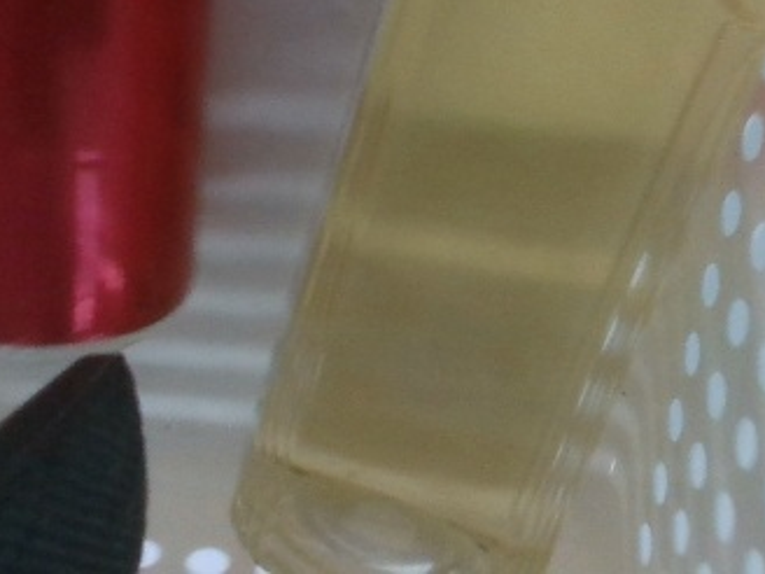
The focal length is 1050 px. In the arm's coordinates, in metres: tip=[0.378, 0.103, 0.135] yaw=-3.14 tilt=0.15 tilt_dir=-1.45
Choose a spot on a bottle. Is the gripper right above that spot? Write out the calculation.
Bottle: at (591, 1)
Spot straight below the gripper: (472, 173)
Error right in the picture ≈ 0.026 m
Error up in the picture ≈ 0.036 m
Picture right, in the arm's axes = (cos(yaw), sin(yaw)) = (cos(-3.14), sin(-3.14)) = (-1.000, -0.002)
Picture up, in the arm's axes = (-sin(yaw), cos(yaw)) = (0.002, -1.000)
Move = error right × picture right + error up × picture up = 0.026 × (-1.000, -0.002) + 0.036 × (0.002, -1.000) = (-0.026, -0.036) m
New position = tip + move = (0.378, 0.103) + (-0.026, -0.036) = (0.352, 0.067) m
Distance to move = √((-0.026)² + (-0.036)²) = 0.044 m
Lined up (within 0.02 m)? 0.044 ≥ 0.02, so no
